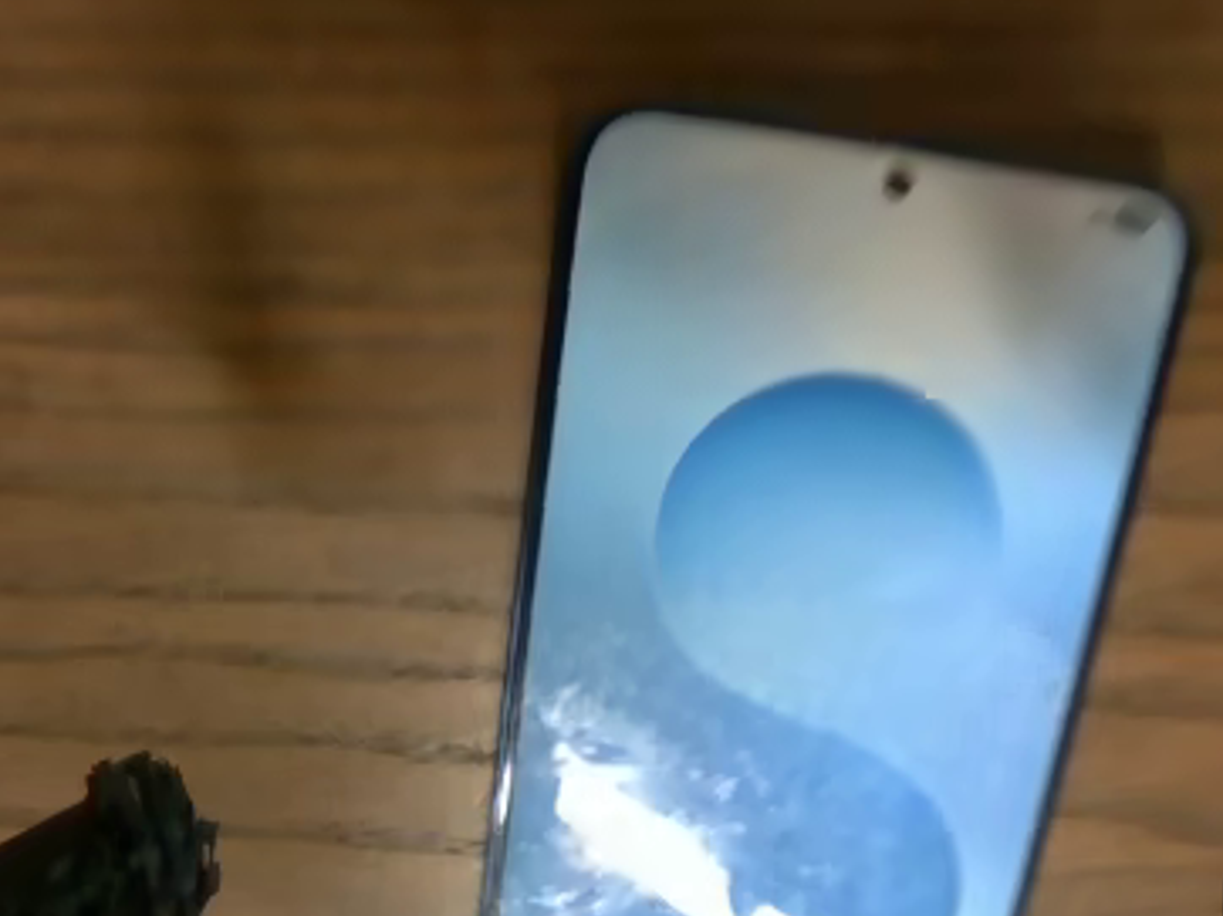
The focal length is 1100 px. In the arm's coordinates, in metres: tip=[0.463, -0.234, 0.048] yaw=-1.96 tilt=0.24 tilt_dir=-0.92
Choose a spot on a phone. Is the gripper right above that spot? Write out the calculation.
Phone: at (863, 329)
Where the gripper would land: (663, 631)
Error right in the image ≈ 0.025 m
Error up in the image ≈ 0.039 m
Image right, in the arm's axes = (cos(yaw), sin(yaw)) = (cos(-1.96), sin(-1.96)) = (-0.379, -0.925)
Image up, in the arm's axes = (-sin(yaw), cos(yaw)) = (0.925, -0.379)
Move = error right * image right + error up * image up = 0.025 * (-0.379, -0.925) + 0.039 * (0.925, -0.379) = (0.027, -0.038) m
New position = tip + move = (0.463, -0.234) + (0.027, -0.038) = (0.490, -0.272) m
Distance to move = sqrt(0.027^2 + (-0.038)^2) = 0.047 m
Lined up (within 0.02 m)? 0.047 >= 0.02, so no
